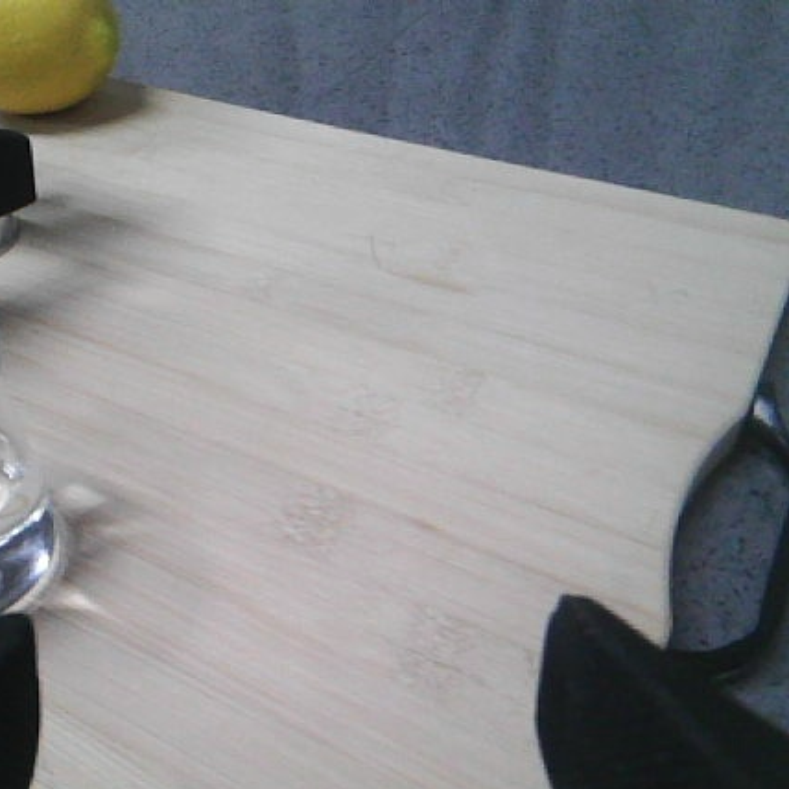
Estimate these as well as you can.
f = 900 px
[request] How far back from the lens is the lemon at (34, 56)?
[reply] 36.2 centimeters
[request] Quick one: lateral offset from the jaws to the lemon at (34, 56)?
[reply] left by 10.1 centimeters
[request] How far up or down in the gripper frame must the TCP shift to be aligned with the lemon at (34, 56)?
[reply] up by 8.1 centimeters
